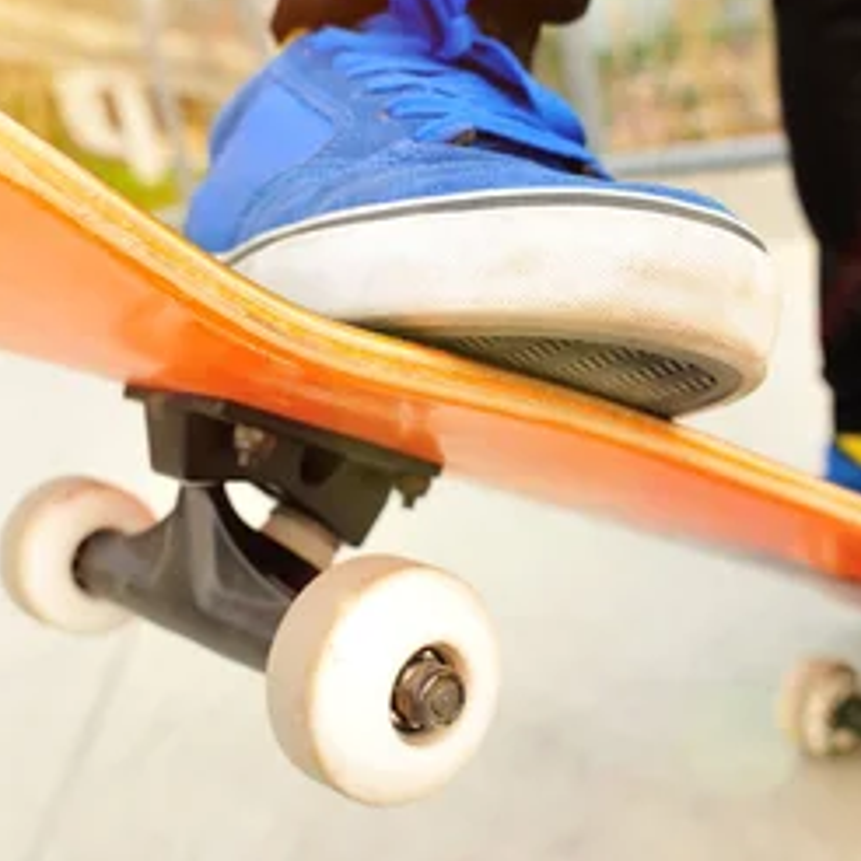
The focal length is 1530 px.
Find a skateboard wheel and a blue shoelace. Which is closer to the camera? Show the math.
Skateboard wheel: pixel (383, 680), depth ≈ 37.9 cm
Blue shoelace: pixel (453, 43), depth ≈ 44.4 cm
Compare the depths: 37.9 < 44.4
Closer: skateboard wheel
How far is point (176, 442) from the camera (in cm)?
45.4
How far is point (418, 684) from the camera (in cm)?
38.9
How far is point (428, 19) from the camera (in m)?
0.448
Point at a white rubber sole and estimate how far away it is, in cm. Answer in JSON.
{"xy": [551, 288], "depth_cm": 38.4}
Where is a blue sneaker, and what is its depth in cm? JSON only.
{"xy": [474, 204], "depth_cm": 38.8}
